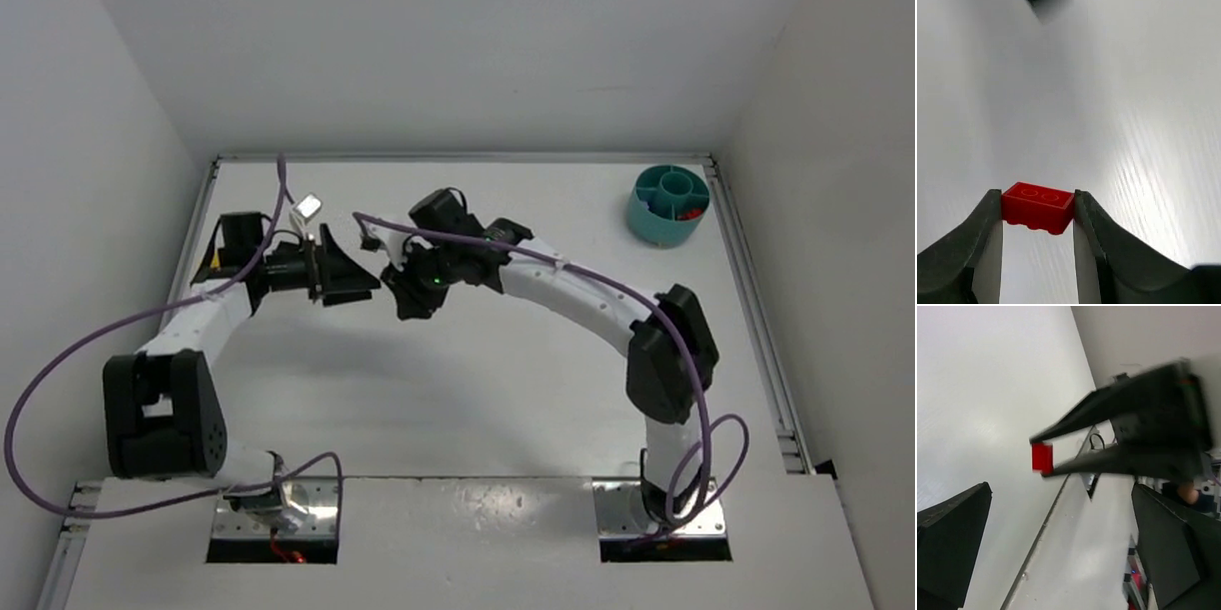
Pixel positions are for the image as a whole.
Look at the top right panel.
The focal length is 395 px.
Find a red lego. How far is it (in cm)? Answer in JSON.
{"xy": [1038, 205], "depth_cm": 13.2}
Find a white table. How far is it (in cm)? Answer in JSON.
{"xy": [1199, 98], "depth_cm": 28.4}
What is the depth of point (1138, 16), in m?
0.28
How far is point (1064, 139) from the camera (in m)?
0.30
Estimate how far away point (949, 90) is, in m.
0.30
